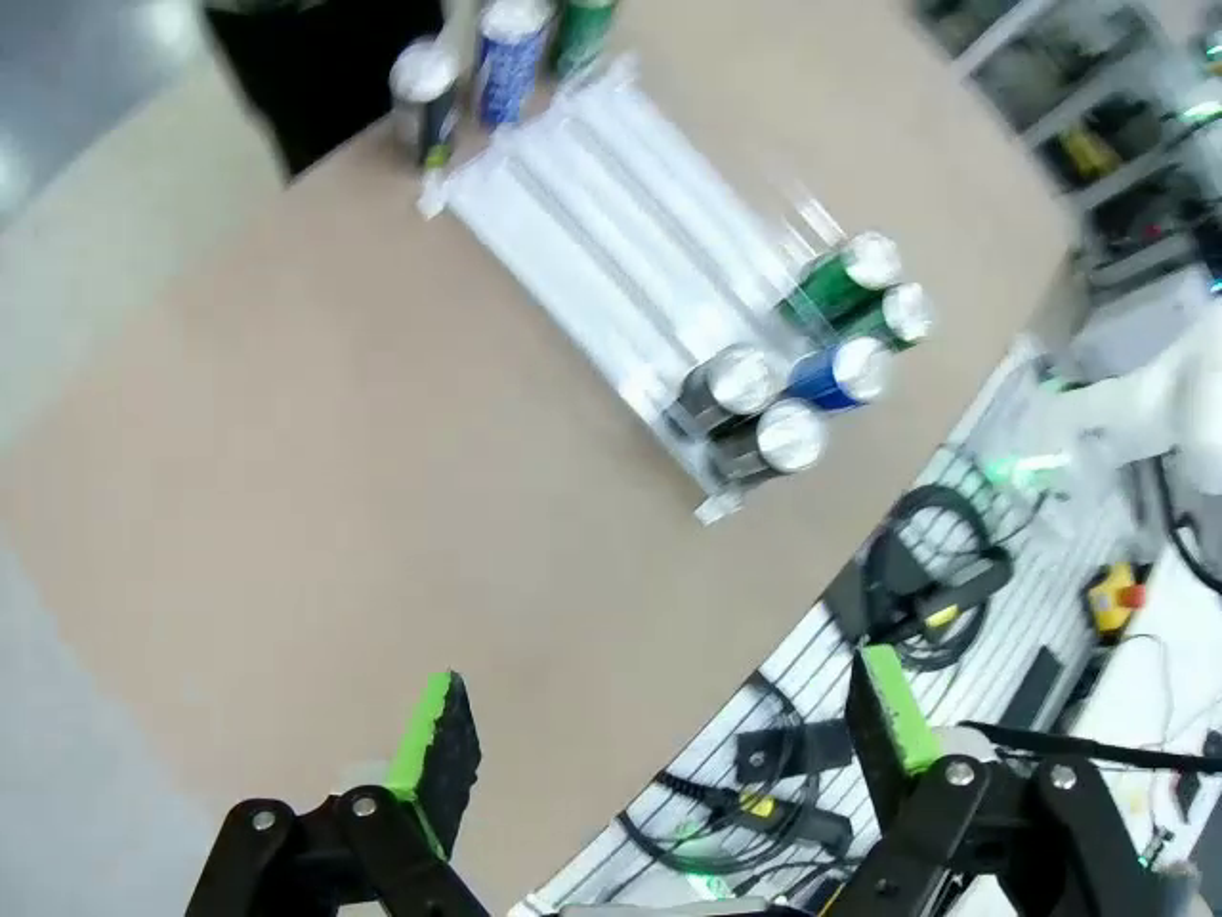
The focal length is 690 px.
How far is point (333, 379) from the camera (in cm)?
52.9
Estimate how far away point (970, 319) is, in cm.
69.5
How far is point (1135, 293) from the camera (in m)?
1.888
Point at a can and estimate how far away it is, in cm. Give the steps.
Pixel: (842, 377)
Opposite edges: (830, 348), (850, 408)
Size in pixels = sqrt((850 - 830)^2 + (408 - 348)^2) = 63 px
Actual size: about 4.6 cm
Depth = focal length * actual size / size in pixels = 690 * 4.6 / 63 = 50.4 cm
